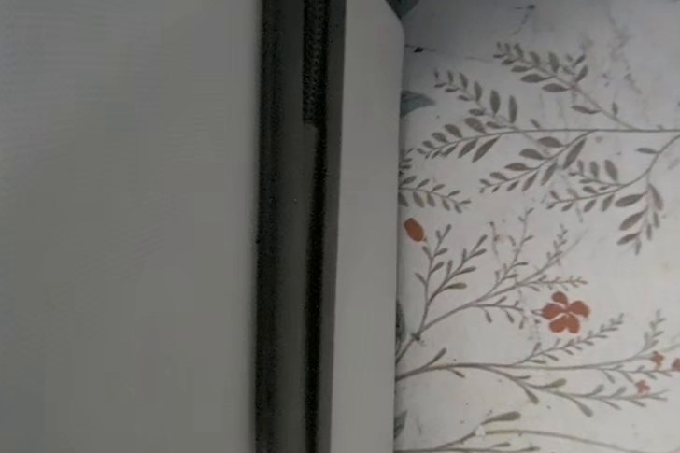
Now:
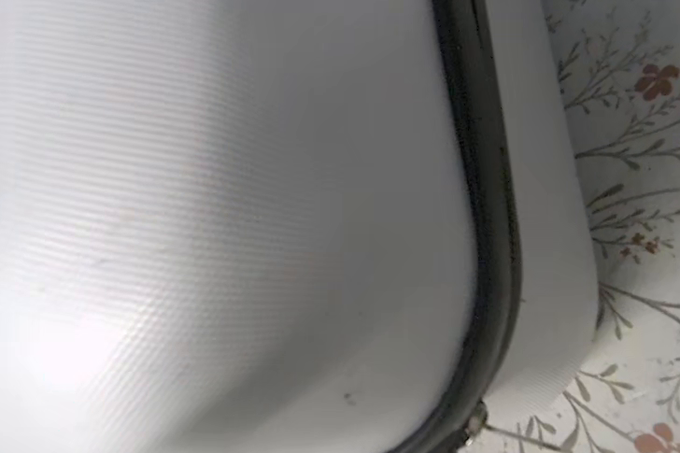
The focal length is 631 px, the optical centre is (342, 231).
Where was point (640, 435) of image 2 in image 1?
out of view
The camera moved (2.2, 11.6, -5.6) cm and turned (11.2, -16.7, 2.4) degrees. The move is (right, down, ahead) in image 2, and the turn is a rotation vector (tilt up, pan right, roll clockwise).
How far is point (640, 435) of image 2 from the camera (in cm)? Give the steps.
In image 1: out of view, so can't triangulate
Depth by eye ~ 22.2 cm
